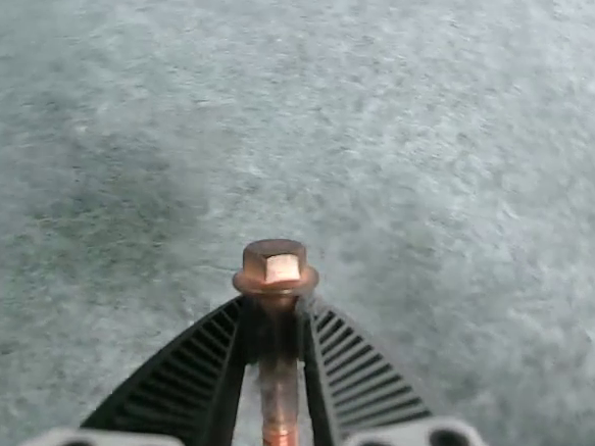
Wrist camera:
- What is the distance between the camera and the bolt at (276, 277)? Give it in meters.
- Its depth is about 0.119 m.
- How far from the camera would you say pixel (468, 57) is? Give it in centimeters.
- Maybe 29.8 cm.
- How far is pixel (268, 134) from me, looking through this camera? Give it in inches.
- The depth is 10.0 in.
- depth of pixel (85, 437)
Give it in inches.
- The depth is 2.9 in.
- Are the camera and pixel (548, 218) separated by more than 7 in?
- yes
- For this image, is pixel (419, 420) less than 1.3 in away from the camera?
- no
